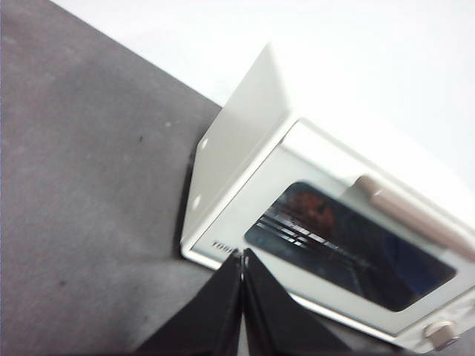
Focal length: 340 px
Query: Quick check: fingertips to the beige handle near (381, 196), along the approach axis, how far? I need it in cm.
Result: 12.6 cm.
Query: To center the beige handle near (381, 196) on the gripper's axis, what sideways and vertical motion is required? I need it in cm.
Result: Right by 10.8 cm and down by 3.4 cm.
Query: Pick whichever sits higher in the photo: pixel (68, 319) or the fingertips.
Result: The fingertips.
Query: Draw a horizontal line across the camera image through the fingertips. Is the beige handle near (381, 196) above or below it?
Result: Above.
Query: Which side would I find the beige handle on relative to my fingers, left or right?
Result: Right.
